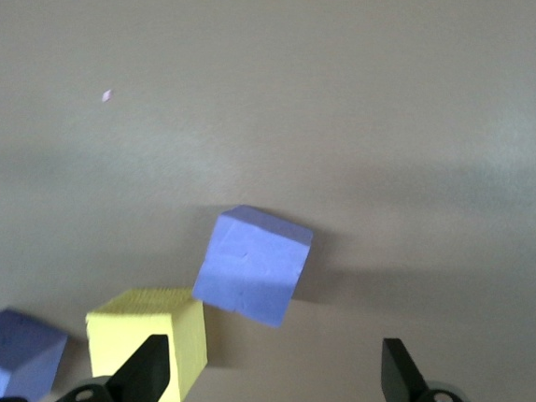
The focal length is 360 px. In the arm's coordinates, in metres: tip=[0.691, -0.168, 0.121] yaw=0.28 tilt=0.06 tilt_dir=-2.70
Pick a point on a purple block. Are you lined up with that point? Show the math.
Purple block: pixel (31, 346)
Going straight down, the gripper lands at: (288, 308)
Error right in the image: about -0.203 m
Error up in the image: about -0.044 m
Image right, in the arm's axes = (cos(yaw), sin(yaw)) = (cos(0.28), sin(0.28)) = (0.961, 0.276)
Image up, in the arm's axes = (-sin(yaw), cos(yaw)) = (-0.276, 0.961)
Move = error right * image right + error up * image up = -0.203 * (0.961, 0.276) + (-0.044) * (-0.276, 0.961) = (-0.183, -0.098) m
New position = tip + move = (0.691, -0.168) + (-0.183, -0.098) = (0.508, -0.266) m
Distance to move = sqrt((-0.183)^2 + (-0.098)^2) = 0.208 m
Lined up (within 0.02 m)? 0.208 >= 0.02, so no
